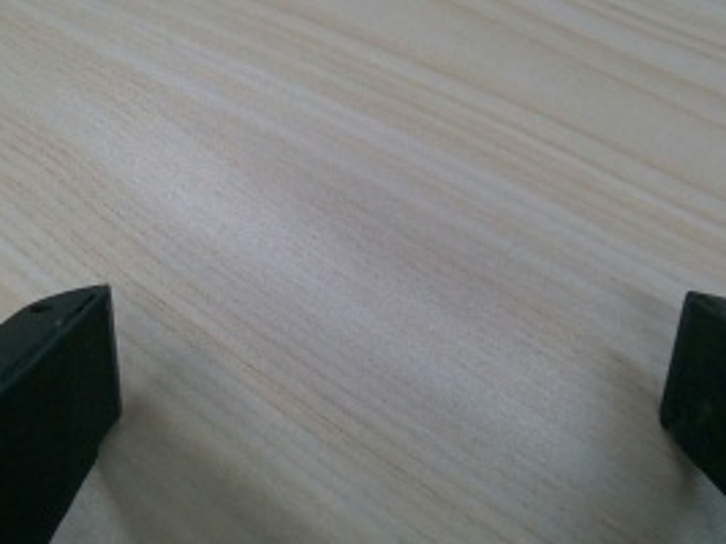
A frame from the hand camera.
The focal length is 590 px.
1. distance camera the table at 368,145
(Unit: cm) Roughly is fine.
Its depth is about 13 cm.
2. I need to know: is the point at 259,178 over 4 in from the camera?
Yes.
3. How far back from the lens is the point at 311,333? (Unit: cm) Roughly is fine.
About 11 cm from the camera.
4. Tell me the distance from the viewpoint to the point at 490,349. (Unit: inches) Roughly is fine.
Its depth is about 4 in.
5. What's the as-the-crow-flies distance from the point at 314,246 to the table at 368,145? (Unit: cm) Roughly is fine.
~3 cm
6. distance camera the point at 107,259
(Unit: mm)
Close to 115 mm.
